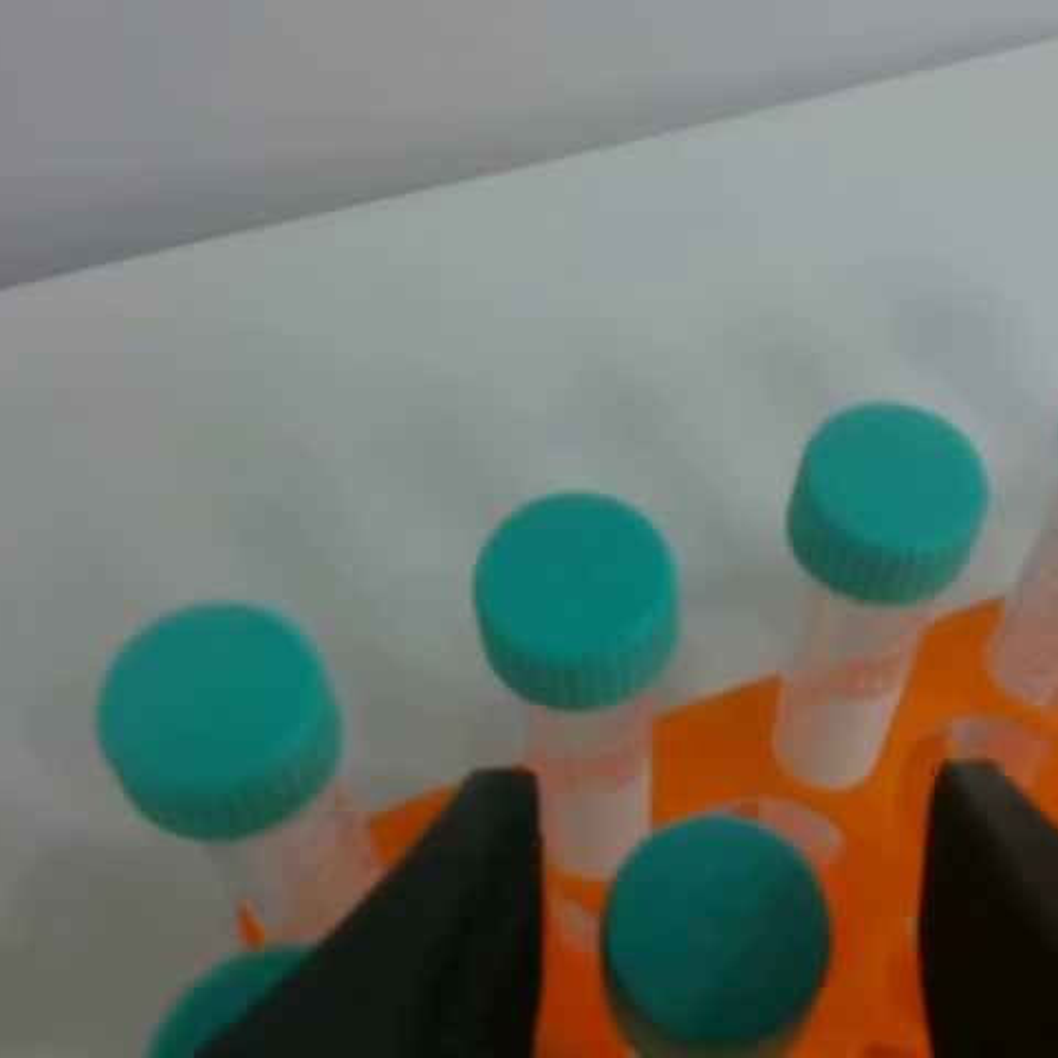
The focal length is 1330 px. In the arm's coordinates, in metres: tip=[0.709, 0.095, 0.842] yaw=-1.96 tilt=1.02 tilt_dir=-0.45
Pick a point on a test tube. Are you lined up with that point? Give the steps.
Test tube: at (717, 953)
Where the gripper would land, going straight down: (736, 863)
Error right in the picture ≈ -0.003 m
Error up in the picture ≈ -0.012 m
Picture right, in the arm's axes = (cos(yaw), sin(yaw)) = (cos(-1.96), sin(-1.96)) = (-0.379, -0.925)
Picture up, in the arm's axes = (-sin(yaw), cos(yaw)) = (0.925, -0.379)
Move = error right × picture right + error up × picture up = -0.003 × (-0.379, -0.925) + (-0.012) × (0.925, -0.379) = (-0.010, 0.007) m
Target = tip + move = (0.709, 0.095) + (-0.010, 0.007) = (0.699, 0.102) m
Length of the move = √((-0.010)² + 0.007²) = 0.012 m
Lined up (within 0.02 m)? 0.012 < 0.02, so yes
